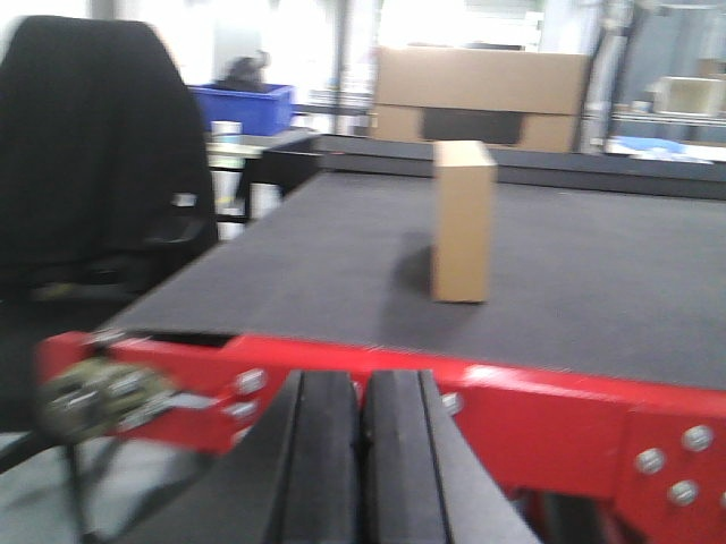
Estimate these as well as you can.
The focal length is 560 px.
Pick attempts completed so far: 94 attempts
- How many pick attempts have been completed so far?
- So far, 94 pick attempts have been completed.
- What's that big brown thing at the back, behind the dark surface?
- It looks like a large cardboard box.
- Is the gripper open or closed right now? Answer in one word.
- Closed
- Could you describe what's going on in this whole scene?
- A gripper with dark fingers points toward a dark work surface bordered by a red metal beam with bolts. A tan, upright block-shaped object stands on the surface. The blurry background includes a large cardboard box, a blue bin and a black chair off to the left.
- What is the true 3D distance from the black chair at pixel (92, 170) to the point at (271, 298)?
- The segment joining the black chair at pixel (92, 170) and the point at (271, 298) has a length of 65.5 centimeters.
- Give me the depth of the black chair at pixel (92, 170).
- As far as I can tell, the black chair at pixel (92, 170) is 106.2 centimeters from the camera.
